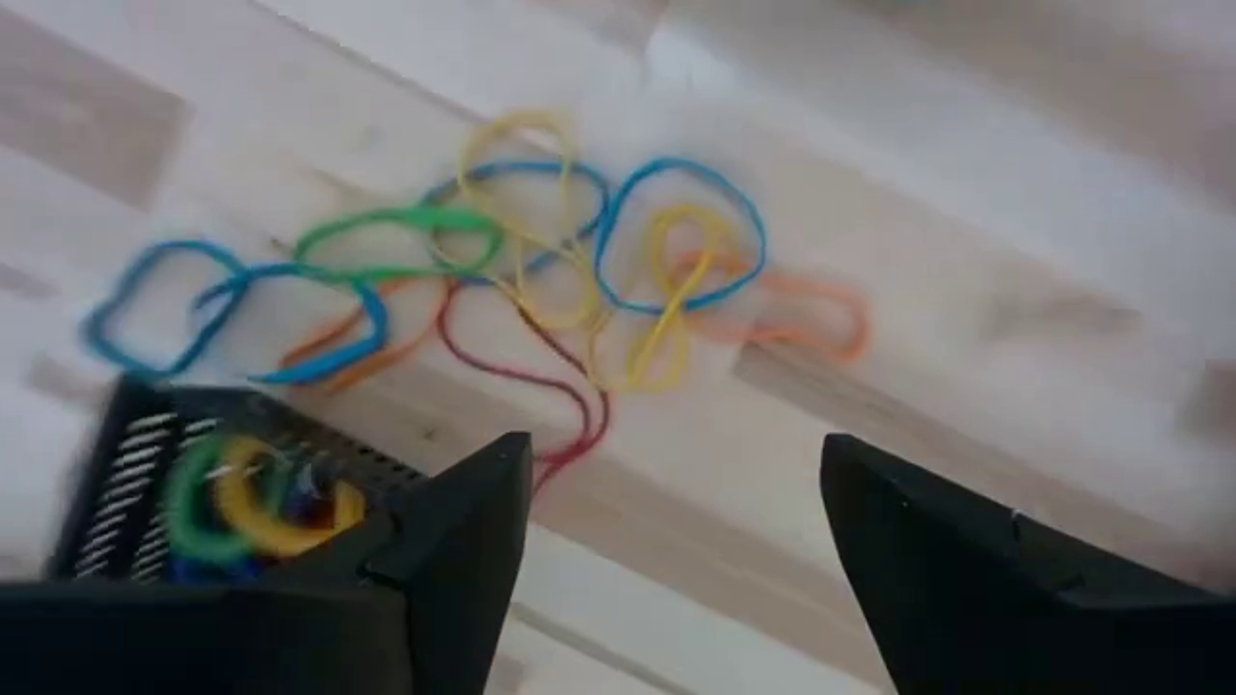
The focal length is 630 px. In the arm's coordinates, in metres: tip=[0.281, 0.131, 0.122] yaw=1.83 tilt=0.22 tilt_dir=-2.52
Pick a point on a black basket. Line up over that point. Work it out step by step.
Black basket: at (161, 416)
Where the gripper would land: (674, 349)
Error right in the picture ≈ -0.171 m
Error up in the picture ≈ -0.019 m
Picture right, in the arm's axes = (cos(yaw), sin(yaw)) = (cos(1.83), sin(1.83)) = (-0.256, 0.967)
Picture up, in the arm's axes = (-sin(yaw), cos(yaw)) = (-0.967, -0.256)
Move = error right × picture right + error up × picture up = -0.171 × (-0.256, 0.967) + (-0.019) × (-0.967, -0.256) = (0.062, -0.160) m
Target = tip + move = (0.281, 0.131) + (0.062, -0.160) = (0.343, -0.029) m
Distance to move = √(0.062² + (-0.160)²) = 0.172 m
Lined up already (within 0.02 m)? 0.172 ≥ 0.02, so no
